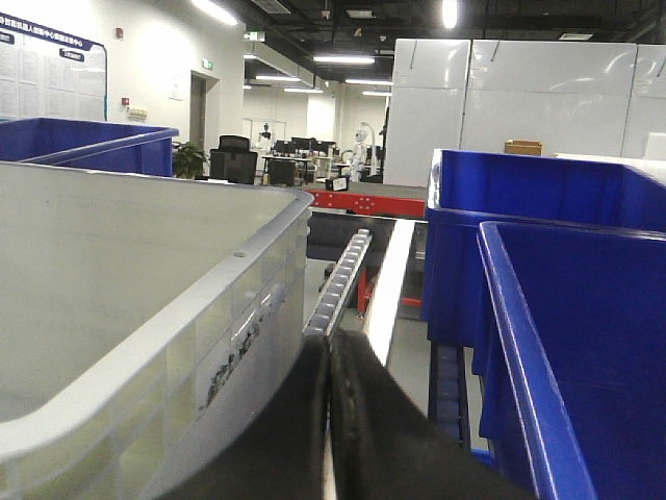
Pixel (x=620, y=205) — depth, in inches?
35.1 inches
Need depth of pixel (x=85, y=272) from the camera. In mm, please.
432 millimetres
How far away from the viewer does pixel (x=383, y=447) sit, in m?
0.075 metres
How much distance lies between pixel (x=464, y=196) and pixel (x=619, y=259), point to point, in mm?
453 millimetres
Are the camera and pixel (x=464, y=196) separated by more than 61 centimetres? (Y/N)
Y
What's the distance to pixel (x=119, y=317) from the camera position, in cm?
43.8 centimetres
